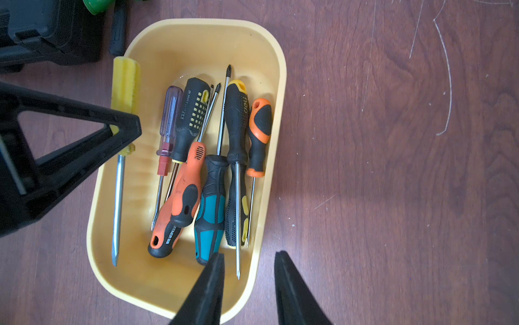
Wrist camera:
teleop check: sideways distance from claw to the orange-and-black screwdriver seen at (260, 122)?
8 mm right

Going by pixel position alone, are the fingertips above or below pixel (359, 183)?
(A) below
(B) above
A

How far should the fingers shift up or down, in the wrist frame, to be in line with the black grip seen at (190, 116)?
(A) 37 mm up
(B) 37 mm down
A

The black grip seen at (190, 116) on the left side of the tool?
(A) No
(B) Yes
B

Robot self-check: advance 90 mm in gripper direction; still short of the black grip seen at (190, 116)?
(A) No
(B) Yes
B

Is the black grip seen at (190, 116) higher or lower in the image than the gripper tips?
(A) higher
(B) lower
A

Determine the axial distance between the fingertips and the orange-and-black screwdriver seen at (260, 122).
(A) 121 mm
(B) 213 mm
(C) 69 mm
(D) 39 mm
A

